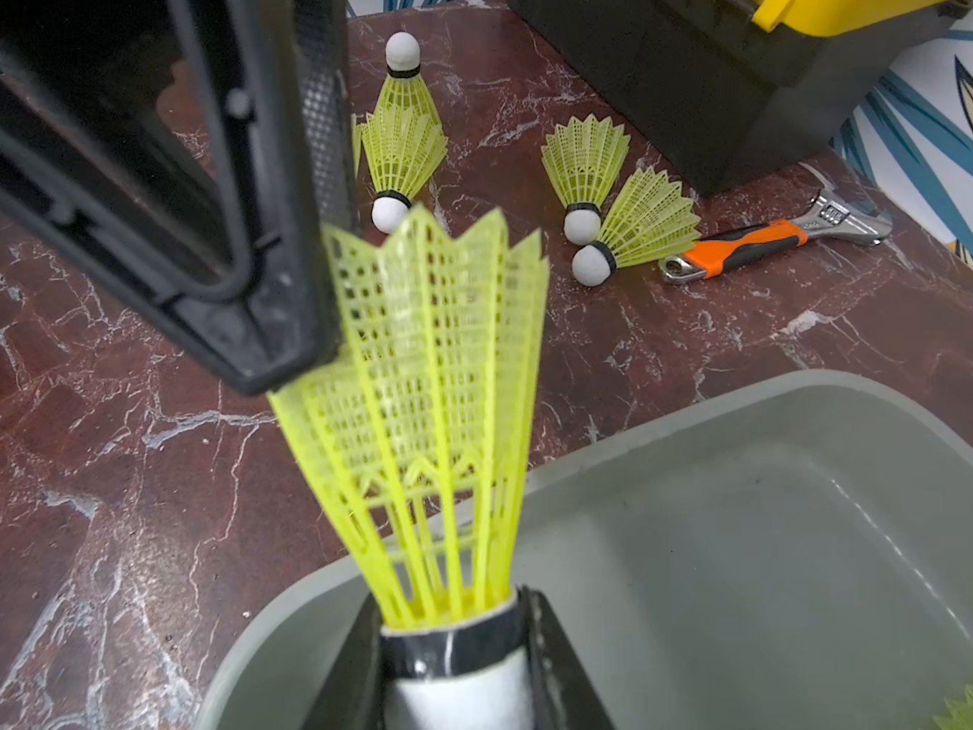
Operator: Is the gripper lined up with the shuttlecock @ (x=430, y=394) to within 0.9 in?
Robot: nope
